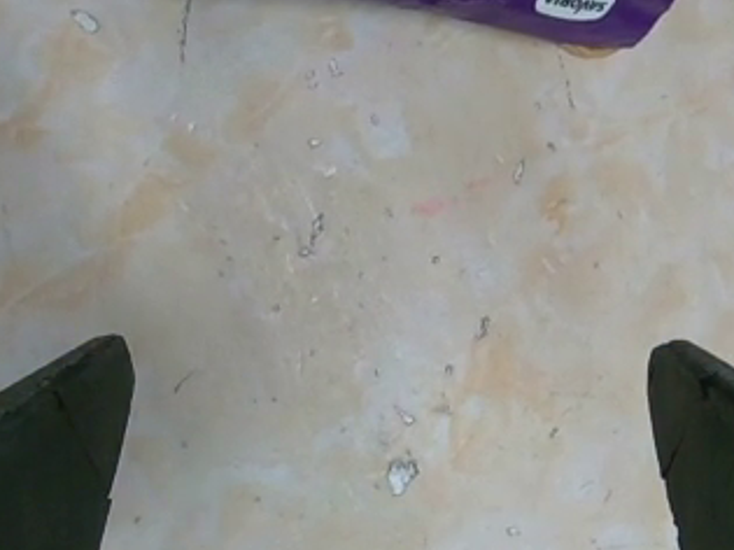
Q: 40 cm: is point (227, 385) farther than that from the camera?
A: no
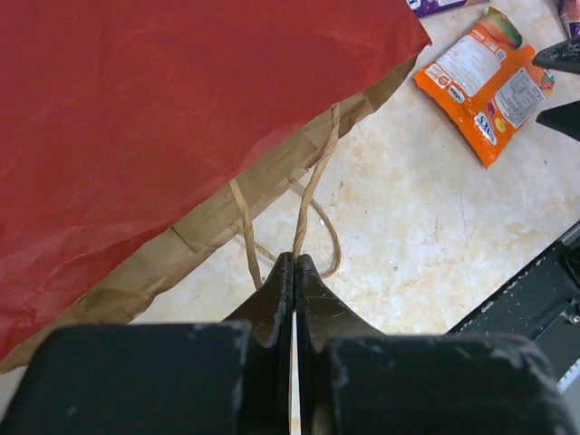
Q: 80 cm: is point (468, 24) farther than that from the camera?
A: no
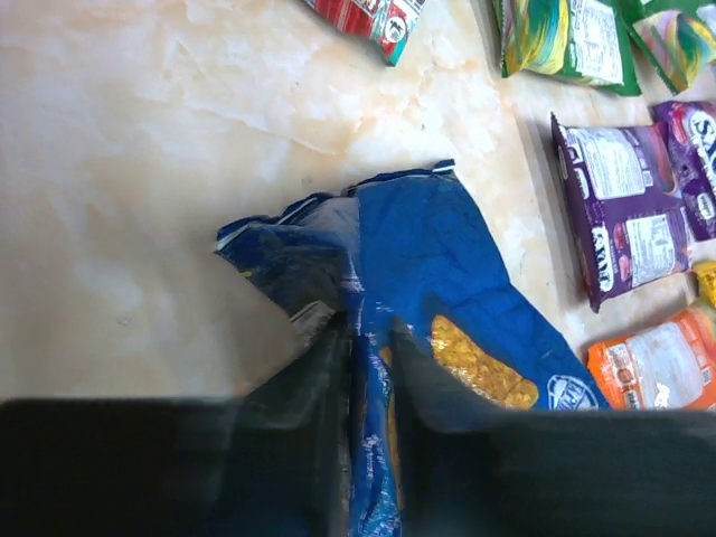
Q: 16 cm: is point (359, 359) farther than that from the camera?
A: no
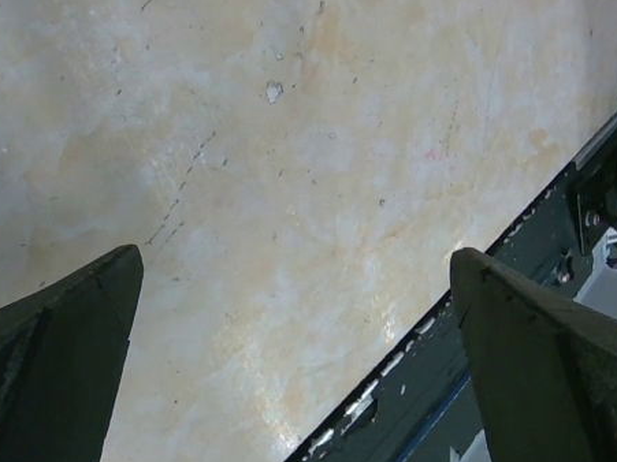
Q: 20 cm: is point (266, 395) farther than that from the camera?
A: yes
